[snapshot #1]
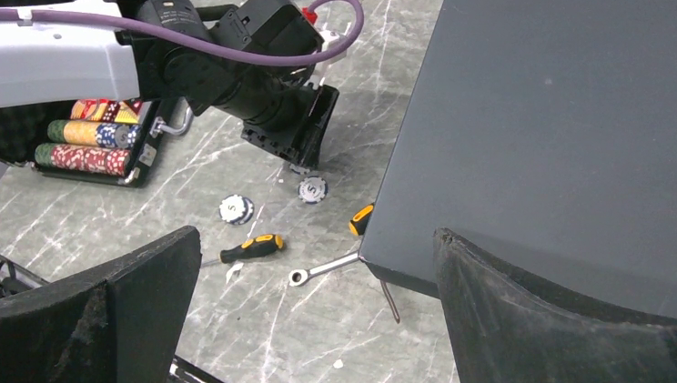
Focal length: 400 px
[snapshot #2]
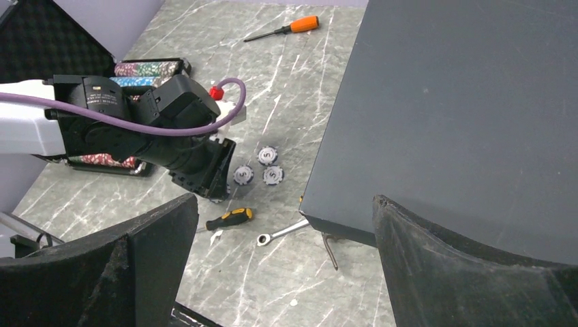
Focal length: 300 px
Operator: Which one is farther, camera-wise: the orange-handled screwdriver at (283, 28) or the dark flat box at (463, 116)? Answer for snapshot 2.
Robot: It's the orange-handled screwdriver.
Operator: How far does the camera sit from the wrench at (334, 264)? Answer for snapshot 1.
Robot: That's 48.1 centimeters.
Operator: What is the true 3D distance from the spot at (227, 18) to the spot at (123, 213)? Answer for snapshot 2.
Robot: Close to 54.4 centimeters.
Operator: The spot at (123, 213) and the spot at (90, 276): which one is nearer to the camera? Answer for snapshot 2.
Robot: I'd say the spot at (90, 276).
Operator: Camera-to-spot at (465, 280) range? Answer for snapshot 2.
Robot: The spot at (465, 280) sits about 6.6 centimeters away.
